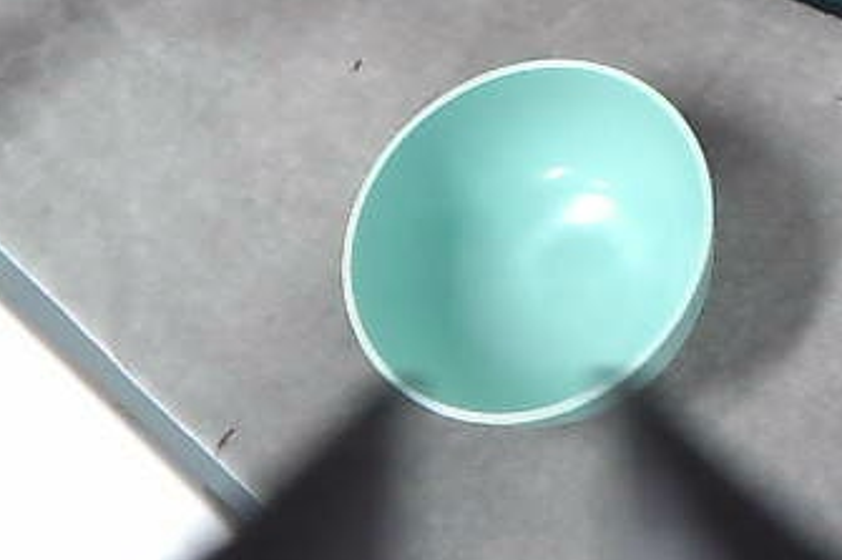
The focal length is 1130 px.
how far is the teal bowl at 529,242 in front of gripper along the direction its pointing
In millimeters, please. Tell me briefly. Answer: 247 mm in the pointing direction.
What's the lateral misalignment of the teal bowl at 529,242 relative to the jaws? In millimeters, please. Answer in a sentence. Answer: My estimate is 9 mm right.
